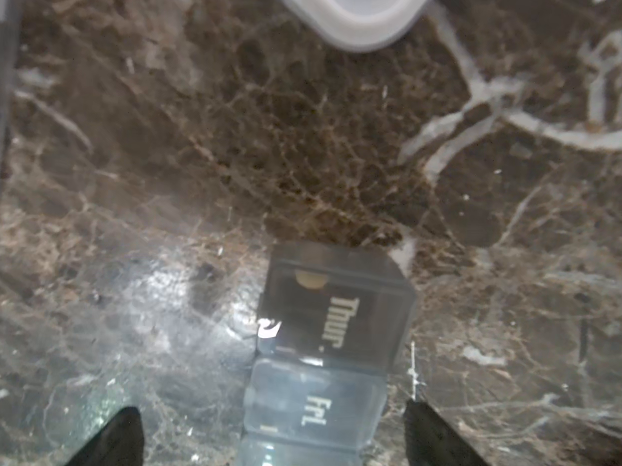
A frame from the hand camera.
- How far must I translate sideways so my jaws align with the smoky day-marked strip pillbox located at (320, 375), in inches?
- 0.5 inches right.
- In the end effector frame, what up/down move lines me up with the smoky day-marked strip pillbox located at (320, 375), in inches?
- 0.4 inches up.
